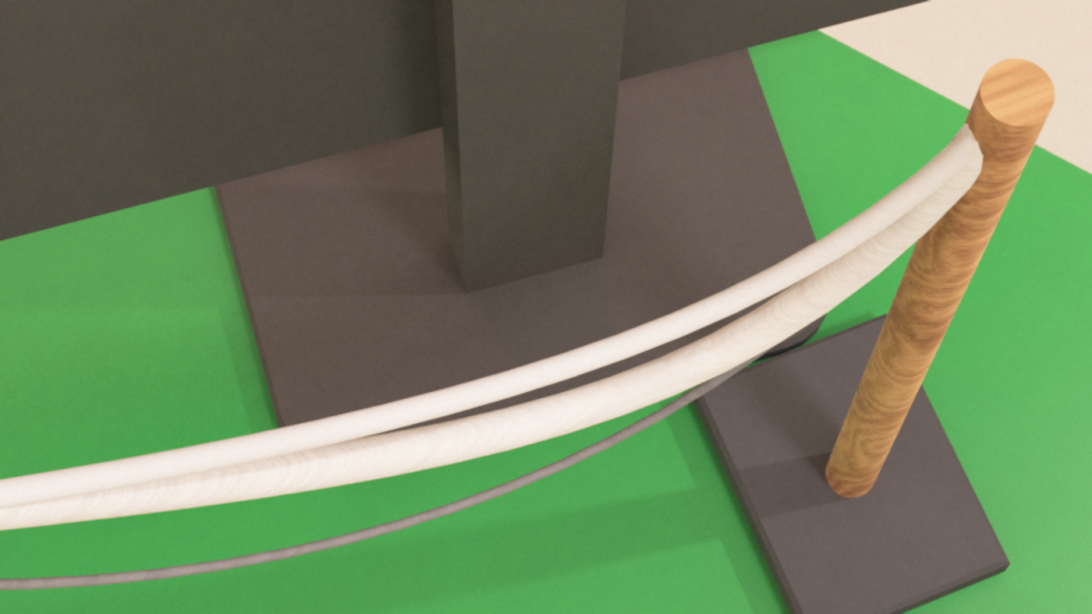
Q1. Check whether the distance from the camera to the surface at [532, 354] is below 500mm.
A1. No.

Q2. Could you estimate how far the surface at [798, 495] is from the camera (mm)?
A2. 915

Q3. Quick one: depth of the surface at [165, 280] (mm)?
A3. 959

